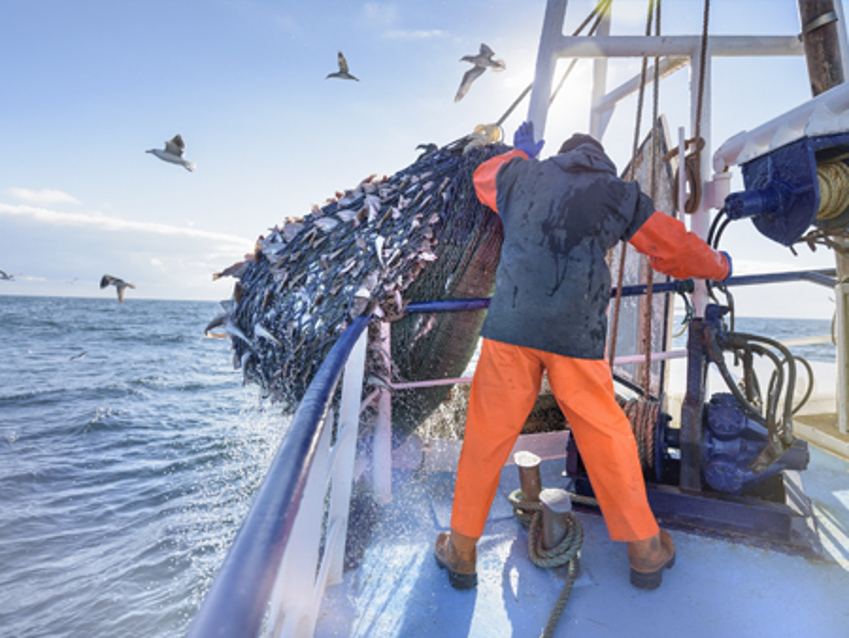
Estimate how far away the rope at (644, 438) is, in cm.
238.5
